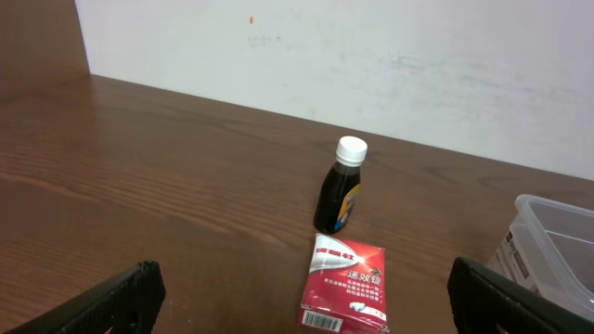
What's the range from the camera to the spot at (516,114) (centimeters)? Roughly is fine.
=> About 54 centimeters
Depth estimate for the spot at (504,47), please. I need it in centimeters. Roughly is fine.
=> About 49 centimeters
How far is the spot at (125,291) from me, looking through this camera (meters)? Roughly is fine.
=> About 0.08 meters
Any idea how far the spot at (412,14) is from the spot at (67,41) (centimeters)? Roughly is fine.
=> About 64 centimeters
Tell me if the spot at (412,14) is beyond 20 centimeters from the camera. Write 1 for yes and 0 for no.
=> 1
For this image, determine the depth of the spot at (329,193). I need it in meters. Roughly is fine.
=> About 0.33 meters
